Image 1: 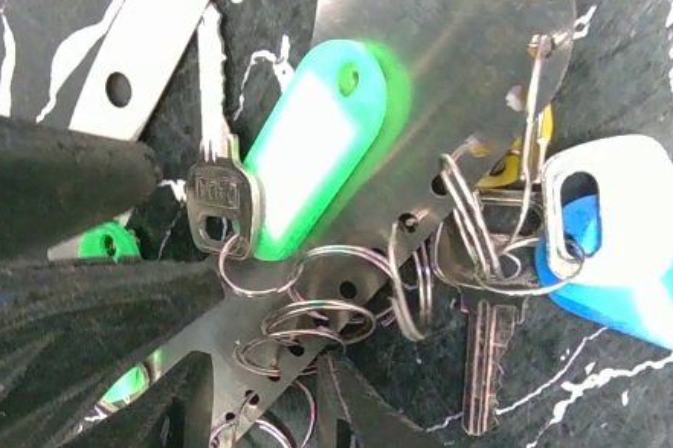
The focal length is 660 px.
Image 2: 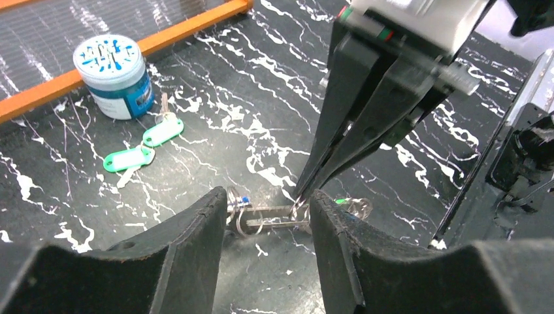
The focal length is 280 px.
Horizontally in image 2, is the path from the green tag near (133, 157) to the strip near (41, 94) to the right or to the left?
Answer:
left
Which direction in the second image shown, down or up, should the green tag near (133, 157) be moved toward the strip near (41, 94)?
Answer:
up
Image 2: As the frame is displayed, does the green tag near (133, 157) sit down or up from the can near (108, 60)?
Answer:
down
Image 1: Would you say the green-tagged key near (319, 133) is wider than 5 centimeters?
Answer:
no
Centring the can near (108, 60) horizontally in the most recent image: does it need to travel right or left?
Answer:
right
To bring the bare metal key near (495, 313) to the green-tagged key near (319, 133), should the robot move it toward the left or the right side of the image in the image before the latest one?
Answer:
left
